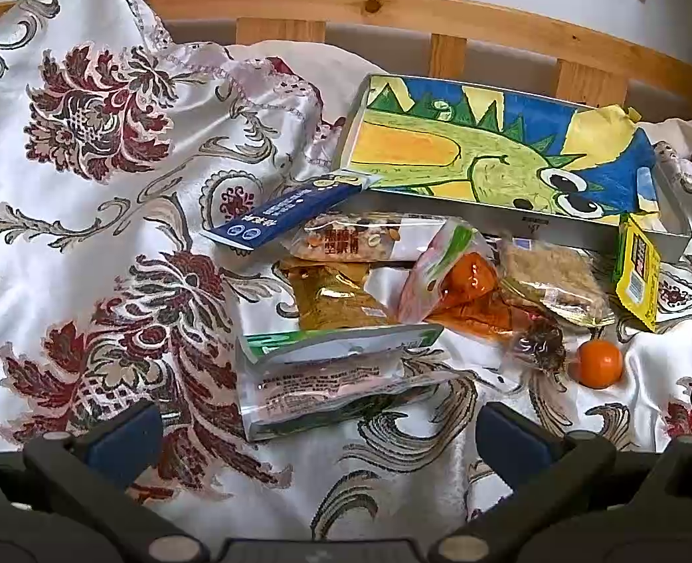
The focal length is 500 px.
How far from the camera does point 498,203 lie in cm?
45.6

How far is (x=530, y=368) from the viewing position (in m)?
0.26

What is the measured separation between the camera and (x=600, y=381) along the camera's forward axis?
264 millimetres

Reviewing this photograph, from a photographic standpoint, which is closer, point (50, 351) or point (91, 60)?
point (50, 351)

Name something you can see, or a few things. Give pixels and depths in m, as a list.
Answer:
- small orange fruit (597, 362): 0.269 m
- yellow bar (637, 268): 0.333 m
- shallow grey box (672, 225): 0.417 m
- cracker pack (549, 278): 0.328 m
- blue packet (280, 218): 0.331 m
- wooden bed rail (449, 18): 0.569 m

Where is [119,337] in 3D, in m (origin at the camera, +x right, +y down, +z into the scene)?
(-0.107, 0.026, 0.215)

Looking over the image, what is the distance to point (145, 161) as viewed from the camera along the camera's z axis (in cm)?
40.9

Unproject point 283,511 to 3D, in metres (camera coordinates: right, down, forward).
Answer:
(-0.024, 0.093, 0.184)

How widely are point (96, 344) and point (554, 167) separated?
0.49 metres

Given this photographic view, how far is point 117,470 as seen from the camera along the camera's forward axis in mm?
100

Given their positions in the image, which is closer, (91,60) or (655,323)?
(655,323)

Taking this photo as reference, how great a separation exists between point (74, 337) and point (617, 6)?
82.0cm

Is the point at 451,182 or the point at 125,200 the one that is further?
the point at 451,182

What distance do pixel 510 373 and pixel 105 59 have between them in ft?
1.43

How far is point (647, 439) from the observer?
21.4cm

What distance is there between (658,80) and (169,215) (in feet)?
2.32

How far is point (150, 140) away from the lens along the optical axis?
16.42 inches

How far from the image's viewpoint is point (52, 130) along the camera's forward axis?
1.132 feet
